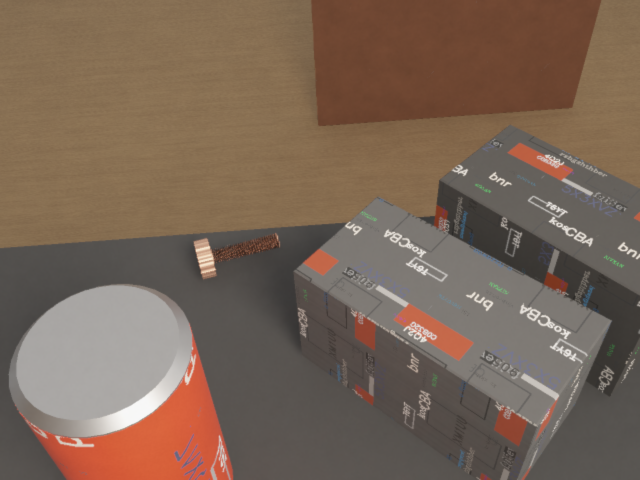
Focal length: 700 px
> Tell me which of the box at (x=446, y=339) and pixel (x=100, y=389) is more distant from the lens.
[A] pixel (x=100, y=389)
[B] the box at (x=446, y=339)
[B] the box at (x=446, y=339)
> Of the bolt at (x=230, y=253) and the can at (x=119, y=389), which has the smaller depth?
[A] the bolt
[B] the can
[B] the can
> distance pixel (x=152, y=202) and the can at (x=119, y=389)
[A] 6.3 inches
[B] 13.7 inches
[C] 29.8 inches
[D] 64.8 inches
[D] 64.8 inches
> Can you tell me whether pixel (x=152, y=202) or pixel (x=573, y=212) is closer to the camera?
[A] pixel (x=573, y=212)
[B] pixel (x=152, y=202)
[A] pixel (x=573, y=212)
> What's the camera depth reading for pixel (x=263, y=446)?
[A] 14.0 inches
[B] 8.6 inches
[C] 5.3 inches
[A] 14.0 inches
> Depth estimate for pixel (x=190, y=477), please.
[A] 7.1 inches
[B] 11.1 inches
[B] 11.1 inches
